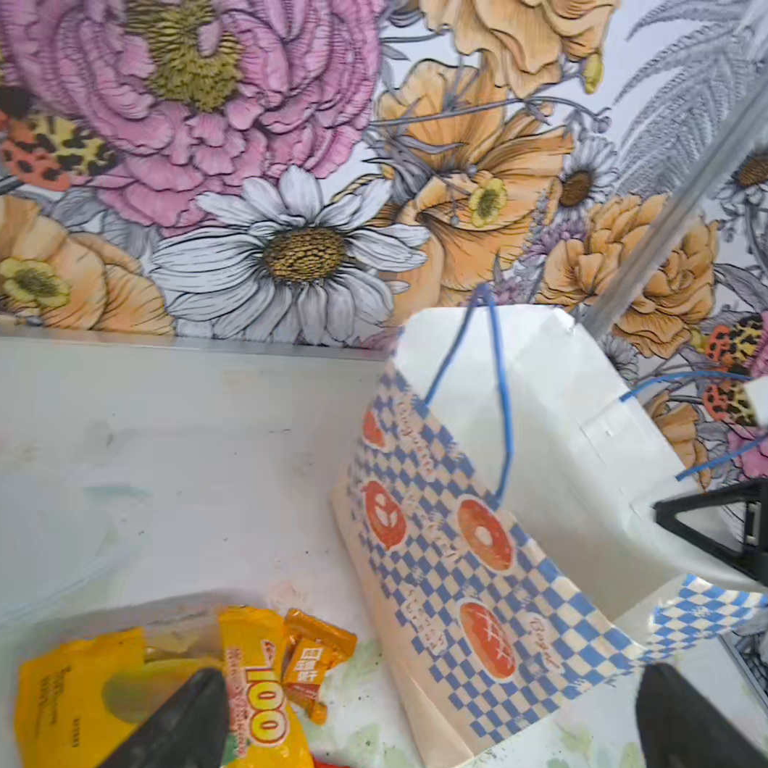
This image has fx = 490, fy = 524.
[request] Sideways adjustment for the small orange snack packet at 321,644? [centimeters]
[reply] Lining my fingers up with the small orange snack packet at 321,644 takes a sideways move of 10.0 centimeters left.
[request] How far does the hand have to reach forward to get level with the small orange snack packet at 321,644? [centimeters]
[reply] Only counting the approach direction, the small orange snack packet at 321,644 is forward of the fingertip plane by 24.6 centimeters.
